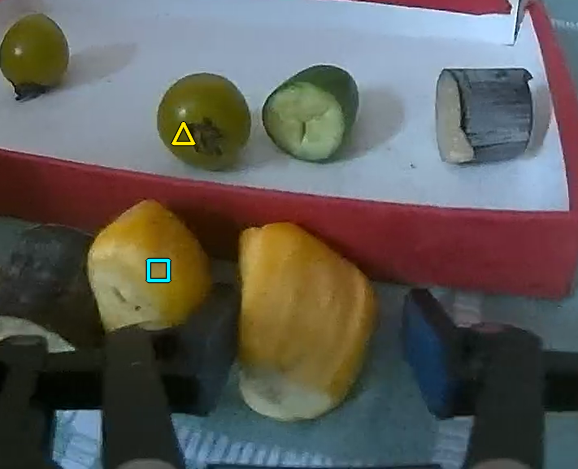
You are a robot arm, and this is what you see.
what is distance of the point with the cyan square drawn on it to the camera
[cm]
13.7
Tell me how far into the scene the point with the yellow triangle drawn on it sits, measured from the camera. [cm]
20.5
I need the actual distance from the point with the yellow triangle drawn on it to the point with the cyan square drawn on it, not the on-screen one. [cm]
8.1
